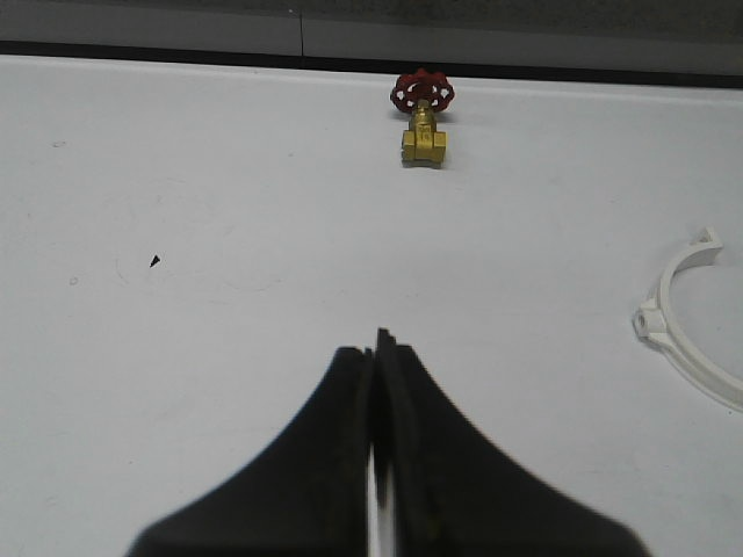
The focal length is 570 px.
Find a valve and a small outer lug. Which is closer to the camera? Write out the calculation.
Valve: at (422, 93), depth ≈ 47.2 cm
Small outer lug: at (656, 324), depth ≈ 35.8 cm
Comparison: 35.8 < 47.2
Answer: small outer lug
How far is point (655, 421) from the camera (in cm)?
33.1
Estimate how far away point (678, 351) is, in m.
0.349
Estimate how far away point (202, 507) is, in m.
0.063
